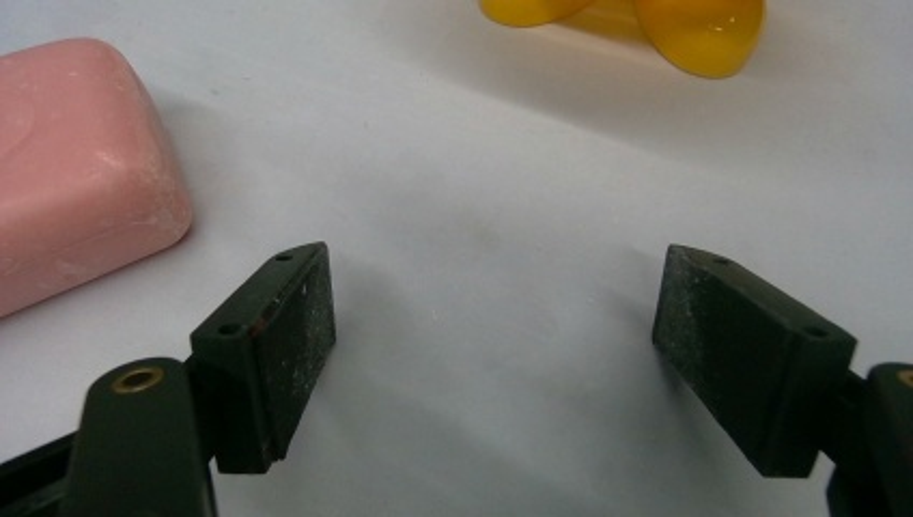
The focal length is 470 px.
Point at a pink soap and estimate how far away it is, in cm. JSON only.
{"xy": [74, 166], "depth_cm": 9.3}
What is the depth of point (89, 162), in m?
0.093
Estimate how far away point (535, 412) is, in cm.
9.6
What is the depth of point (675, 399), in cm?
9.7
